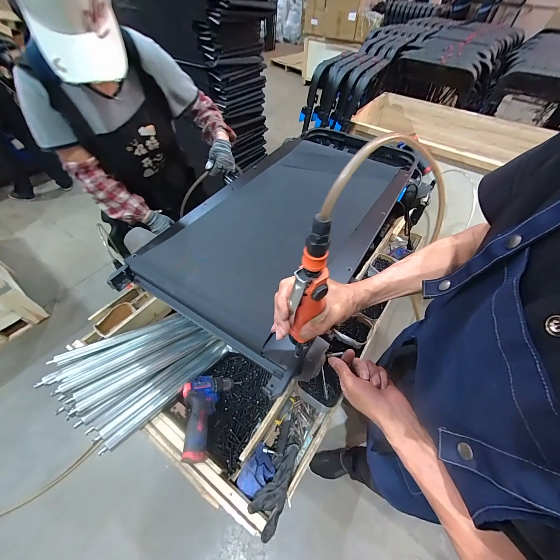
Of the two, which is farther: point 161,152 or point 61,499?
point 61,499

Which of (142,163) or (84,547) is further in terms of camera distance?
(84,547)

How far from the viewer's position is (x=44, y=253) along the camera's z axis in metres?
1.865

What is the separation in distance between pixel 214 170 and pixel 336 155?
460 millimetres

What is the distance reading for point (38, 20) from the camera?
1.643ft

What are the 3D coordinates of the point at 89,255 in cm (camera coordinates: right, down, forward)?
(-142.1, -18.3, 189.3)

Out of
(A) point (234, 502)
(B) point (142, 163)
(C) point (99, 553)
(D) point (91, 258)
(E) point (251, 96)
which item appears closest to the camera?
(A) point (234, 502)

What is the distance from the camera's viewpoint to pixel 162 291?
1.927 feet

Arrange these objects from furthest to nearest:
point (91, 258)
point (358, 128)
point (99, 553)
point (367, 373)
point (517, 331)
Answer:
point (91, 258) → point (358, 128) → point (99, 553) → point (367, 373) → point (517, 331)

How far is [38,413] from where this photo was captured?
48.57 inches

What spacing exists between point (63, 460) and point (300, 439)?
1.150 metres

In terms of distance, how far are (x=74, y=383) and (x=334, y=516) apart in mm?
1080

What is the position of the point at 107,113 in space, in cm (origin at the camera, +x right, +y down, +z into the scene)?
(-49.9, -48.4, 73.5)

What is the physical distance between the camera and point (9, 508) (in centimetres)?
102.4

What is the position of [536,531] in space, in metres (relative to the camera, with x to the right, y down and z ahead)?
(0.194, 0.190, 0.191)

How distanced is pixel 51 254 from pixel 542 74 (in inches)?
132.07

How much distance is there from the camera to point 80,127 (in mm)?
707

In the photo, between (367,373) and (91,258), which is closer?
(367,373)

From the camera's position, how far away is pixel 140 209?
0.909 m

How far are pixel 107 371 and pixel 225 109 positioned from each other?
156.5cm

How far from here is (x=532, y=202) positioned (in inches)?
10.08

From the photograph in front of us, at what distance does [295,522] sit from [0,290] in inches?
69.35

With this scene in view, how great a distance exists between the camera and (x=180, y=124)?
3.363ft
